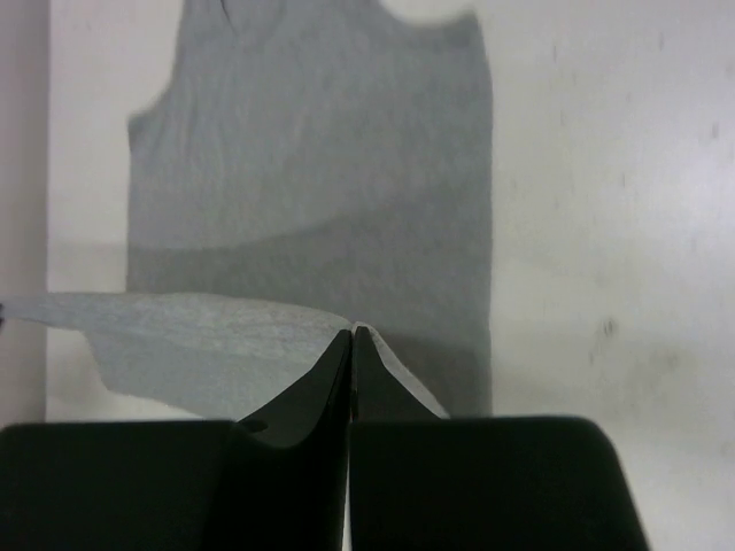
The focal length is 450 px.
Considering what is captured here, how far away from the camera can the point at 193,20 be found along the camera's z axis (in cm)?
43.4

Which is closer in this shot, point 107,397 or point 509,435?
point 509,435

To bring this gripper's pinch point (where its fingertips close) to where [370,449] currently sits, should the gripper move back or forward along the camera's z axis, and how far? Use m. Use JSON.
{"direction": "back", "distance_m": 0.117}

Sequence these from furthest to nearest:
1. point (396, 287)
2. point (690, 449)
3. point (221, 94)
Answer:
point (221, 94) > point (396, 287) > point (690, 449)

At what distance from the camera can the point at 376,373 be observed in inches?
4.08

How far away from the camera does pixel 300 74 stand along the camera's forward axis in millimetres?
358

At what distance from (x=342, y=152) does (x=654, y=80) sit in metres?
0.197

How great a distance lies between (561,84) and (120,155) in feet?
1.550

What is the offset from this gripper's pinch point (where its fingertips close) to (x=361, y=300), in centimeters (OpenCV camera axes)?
(-0.1, -0.4, 17.9)

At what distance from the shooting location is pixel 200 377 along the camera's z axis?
1.370 feet

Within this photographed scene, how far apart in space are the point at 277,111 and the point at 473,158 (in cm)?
18.0

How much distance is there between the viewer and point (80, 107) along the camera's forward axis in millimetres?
563

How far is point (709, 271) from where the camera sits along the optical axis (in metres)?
0.215

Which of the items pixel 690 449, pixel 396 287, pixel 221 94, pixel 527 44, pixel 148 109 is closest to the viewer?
pixel 690 449

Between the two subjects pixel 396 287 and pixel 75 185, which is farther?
pixel 75 185

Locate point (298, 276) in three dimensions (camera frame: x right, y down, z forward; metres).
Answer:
(-0.057, -0.003, 0.361)

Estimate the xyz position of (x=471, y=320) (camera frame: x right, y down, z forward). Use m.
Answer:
(0.064, 0.026, 0.282)

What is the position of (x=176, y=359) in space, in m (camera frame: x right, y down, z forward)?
(-0.186, 0.077, 0.433)

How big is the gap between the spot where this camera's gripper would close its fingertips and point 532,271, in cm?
15.2

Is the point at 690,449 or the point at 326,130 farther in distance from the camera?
the point at 326,130

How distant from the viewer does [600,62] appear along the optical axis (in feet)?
0.787

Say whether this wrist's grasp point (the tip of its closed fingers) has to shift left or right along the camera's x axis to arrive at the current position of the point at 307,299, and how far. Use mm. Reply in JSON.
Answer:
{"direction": "left", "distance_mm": 44}

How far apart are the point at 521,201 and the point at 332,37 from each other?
195 millimetres

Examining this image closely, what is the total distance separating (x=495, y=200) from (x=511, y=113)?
52 mm

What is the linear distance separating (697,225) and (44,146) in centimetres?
75.7

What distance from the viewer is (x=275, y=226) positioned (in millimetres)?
374

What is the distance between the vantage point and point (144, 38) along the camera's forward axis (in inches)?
18.95
